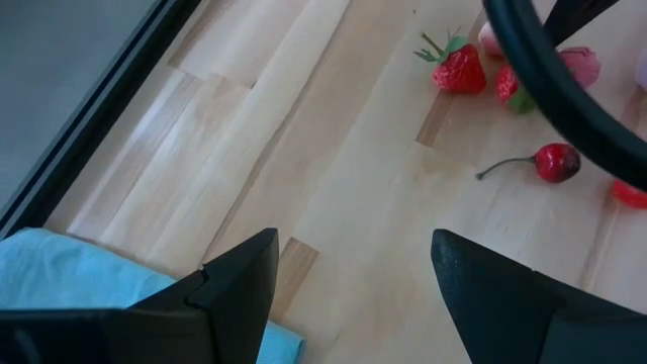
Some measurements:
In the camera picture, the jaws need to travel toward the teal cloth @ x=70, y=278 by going down.
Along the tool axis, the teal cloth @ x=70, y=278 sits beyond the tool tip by 9.7 centimeters.
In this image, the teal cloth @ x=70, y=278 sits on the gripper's left.
